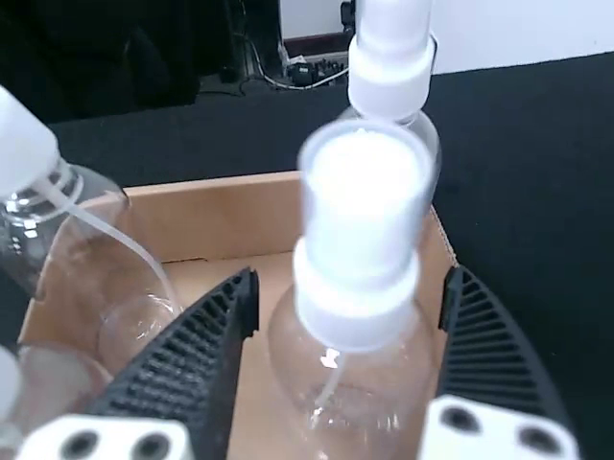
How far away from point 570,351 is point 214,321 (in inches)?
6.25

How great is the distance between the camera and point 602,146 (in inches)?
10.09

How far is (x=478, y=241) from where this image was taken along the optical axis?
22.0 cm

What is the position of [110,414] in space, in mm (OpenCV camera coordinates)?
(-35, 35, 81)

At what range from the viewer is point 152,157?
27.3cm

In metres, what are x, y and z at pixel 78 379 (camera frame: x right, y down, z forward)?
(-0.051, 0.036, 0.100)

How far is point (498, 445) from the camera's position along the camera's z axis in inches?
2.75

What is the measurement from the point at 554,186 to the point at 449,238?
0.233 ft

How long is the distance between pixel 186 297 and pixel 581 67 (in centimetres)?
30.5

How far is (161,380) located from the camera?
0.089 meters

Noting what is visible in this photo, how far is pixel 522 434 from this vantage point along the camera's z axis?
0.073 metres

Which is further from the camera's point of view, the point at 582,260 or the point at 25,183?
the point at 582,260

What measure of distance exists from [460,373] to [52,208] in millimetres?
108

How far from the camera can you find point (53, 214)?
117 mm

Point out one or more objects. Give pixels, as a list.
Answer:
- upright capped bottle (350, 356)

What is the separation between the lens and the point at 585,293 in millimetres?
200

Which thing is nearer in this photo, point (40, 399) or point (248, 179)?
point (40, 399)

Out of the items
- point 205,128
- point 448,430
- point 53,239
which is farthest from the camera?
point 205,128
